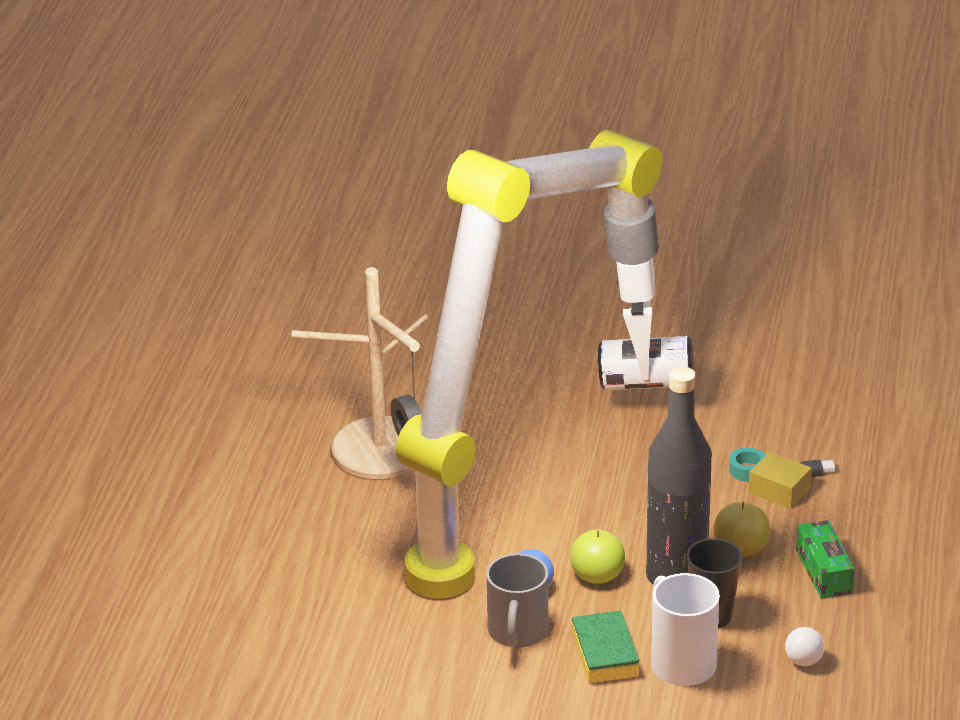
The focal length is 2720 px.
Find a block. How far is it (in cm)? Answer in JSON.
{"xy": [780, 480], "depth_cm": 345.9}
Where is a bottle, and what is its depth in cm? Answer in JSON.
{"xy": [677, 483], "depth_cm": 323.8}
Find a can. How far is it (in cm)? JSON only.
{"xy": [626, 366], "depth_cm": 355.8}
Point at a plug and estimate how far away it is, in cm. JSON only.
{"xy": [820, 467], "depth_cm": 351.4}
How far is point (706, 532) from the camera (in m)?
3.304
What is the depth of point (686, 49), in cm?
448.4
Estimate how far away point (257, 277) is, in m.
3.939
